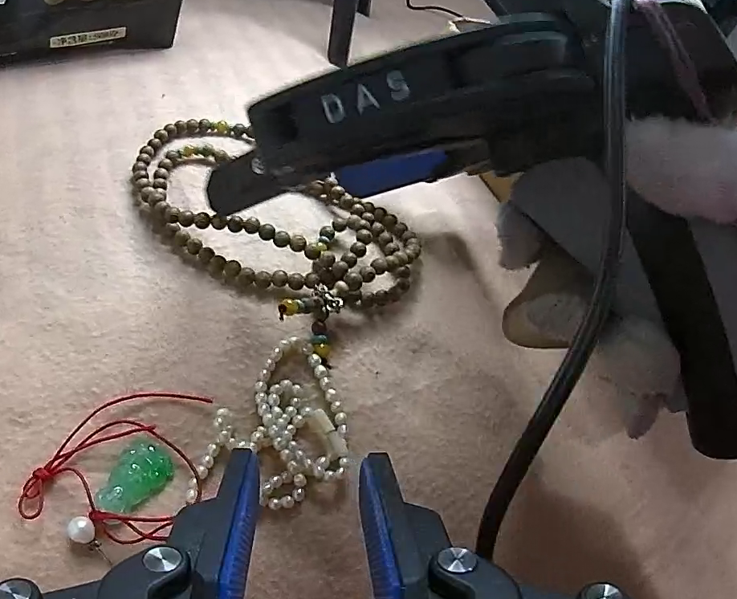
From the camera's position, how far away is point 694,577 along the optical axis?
200mm

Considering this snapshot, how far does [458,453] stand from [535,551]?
0.054m

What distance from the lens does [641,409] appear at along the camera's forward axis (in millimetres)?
144

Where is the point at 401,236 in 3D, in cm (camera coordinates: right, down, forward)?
(1.6, -3.0, 23.5)

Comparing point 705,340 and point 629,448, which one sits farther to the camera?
point 629,448

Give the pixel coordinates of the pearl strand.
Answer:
(296, 429)

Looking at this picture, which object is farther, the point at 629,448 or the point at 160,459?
the point at 629,448

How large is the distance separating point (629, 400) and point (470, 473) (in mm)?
69

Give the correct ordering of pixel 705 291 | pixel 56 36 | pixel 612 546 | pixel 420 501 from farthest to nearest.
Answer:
pixel 56 36, pixel 612 546, pixel 420 501, pixel 705 291

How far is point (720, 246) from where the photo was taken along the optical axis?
0.113 metres

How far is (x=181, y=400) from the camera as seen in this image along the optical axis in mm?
154

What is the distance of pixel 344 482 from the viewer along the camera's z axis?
0.161m

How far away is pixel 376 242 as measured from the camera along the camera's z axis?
0.752ft

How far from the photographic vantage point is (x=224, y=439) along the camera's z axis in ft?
0.496

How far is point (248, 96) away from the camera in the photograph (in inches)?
10.27

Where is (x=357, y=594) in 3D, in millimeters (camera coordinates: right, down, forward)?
(-1, 96, 141)

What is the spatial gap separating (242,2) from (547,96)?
334 millimetres

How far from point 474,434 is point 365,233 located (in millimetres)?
97
